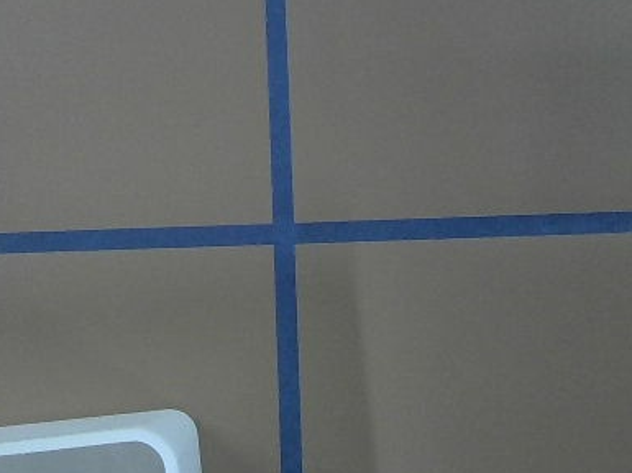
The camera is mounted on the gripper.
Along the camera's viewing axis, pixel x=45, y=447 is 255 millimeters out.
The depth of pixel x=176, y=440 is 278 millimeters.
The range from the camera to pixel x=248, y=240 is 357 millimeters.
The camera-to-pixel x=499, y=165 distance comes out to 360 millimeters.
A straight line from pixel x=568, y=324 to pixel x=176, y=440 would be 186 millimeters long.
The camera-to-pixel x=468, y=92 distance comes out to 362 millimeters.
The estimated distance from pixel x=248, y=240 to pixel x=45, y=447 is 137 millimeters.
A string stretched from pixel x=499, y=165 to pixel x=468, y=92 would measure 37 millimeters.
